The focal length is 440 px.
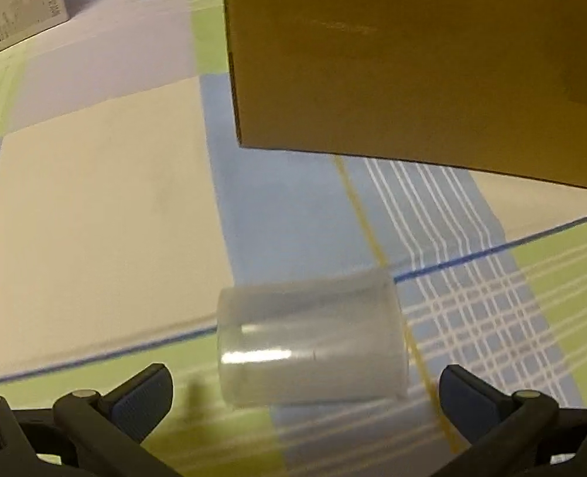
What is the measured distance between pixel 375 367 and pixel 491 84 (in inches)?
5.60

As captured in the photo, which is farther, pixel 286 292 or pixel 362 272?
pixel 362 272

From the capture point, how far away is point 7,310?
0.191 m

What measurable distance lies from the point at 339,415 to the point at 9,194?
0.228m

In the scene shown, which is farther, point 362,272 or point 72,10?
point 72,10

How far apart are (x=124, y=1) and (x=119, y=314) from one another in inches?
12.06

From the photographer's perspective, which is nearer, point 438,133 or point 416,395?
point 416,395

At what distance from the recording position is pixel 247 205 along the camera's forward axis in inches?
8.93

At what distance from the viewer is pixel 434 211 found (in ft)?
0.753

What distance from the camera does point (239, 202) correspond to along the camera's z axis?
228mm

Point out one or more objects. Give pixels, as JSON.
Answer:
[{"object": "clear plastic container", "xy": [310, 339]}]

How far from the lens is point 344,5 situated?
0.529 ft

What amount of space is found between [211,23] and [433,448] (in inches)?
12.92

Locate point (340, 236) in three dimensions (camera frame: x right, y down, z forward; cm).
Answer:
(2.3, -0.1, 21.9)

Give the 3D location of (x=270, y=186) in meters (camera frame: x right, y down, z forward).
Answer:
(-0.012, -0.028, 0.234)

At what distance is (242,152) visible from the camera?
9.65 inches

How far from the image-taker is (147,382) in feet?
0.399

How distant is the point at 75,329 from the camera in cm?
18.9
